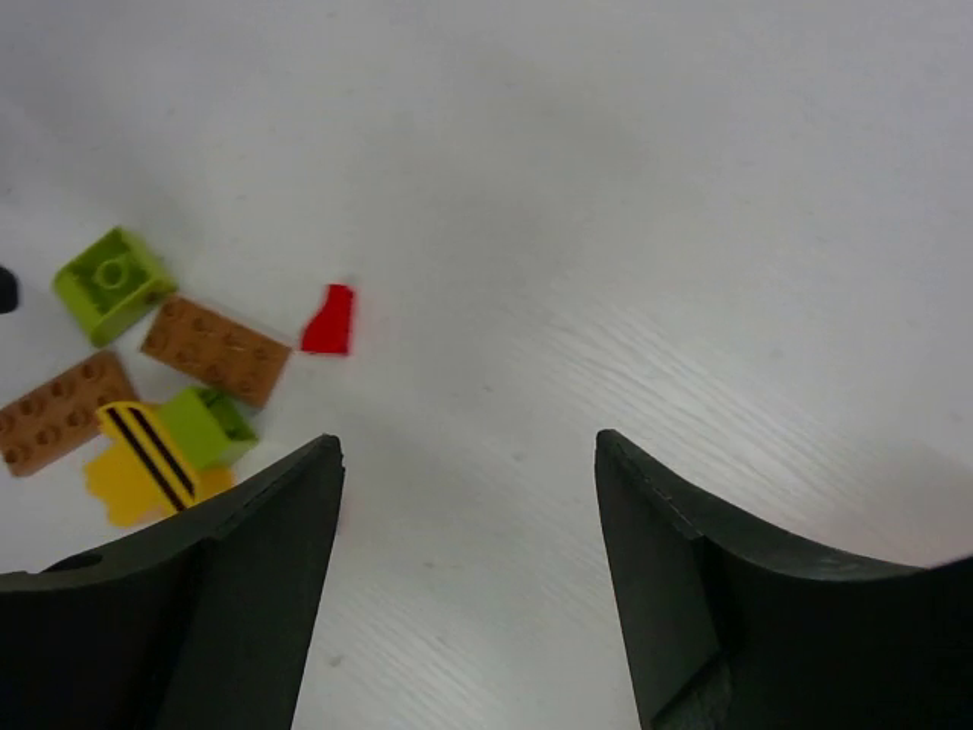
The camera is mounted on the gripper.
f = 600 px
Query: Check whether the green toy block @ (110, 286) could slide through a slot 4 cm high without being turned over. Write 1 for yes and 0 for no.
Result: 1
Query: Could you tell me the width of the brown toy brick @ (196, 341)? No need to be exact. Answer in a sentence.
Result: That'd be about 3 cm.
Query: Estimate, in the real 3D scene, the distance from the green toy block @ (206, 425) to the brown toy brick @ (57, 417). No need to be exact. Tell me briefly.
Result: Looks like 8 cm.
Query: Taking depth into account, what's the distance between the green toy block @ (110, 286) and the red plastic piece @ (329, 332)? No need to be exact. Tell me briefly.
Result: Roughly 10 cm in a straight line.
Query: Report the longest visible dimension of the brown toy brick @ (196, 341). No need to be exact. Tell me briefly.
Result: Probably 6 cm.
